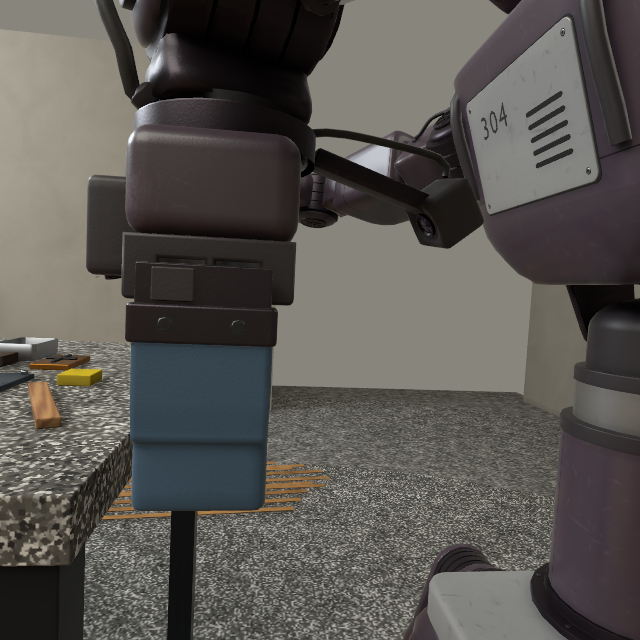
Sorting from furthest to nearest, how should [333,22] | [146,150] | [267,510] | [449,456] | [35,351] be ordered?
[449,456] > [267,510] > [35,351] > [333,22] > [146,150]

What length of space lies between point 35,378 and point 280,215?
0.70m

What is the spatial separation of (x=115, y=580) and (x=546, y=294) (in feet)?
12.82

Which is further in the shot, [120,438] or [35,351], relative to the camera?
[35,351]

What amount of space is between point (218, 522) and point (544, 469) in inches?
72.51

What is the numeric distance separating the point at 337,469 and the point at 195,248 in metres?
2.55

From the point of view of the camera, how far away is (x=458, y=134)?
1.975ft

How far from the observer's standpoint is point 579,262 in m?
0.47

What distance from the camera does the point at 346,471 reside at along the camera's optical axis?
2.54m

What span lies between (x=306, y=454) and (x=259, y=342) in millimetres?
2737

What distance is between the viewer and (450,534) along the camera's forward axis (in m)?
1.92

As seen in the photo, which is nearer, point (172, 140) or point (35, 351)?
point (172, 140)

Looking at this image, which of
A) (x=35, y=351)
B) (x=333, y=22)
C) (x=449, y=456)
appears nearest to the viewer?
(x=333, y=22)

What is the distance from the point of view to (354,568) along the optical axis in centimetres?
165.4

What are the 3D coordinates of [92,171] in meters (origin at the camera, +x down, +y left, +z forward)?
(-1.054, 1.614, 3.447)

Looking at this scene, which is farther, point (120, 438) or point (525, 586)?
point (525, 586)

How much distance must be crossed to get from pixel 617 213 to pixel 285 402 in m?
3.72

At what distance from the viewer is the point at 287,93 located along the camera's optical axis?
0.592 ft

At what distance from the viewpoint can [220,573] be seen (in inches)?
62.43

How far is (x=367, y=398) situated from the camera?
4301 mm

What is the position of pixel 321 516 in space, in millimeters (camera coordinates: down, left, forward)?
(817, -6, 2020)

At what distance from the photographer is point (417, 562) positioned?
171.1 cm

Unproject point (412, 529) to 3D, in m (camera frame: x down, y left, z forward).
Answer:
(0.841, -0.371, 1.949)
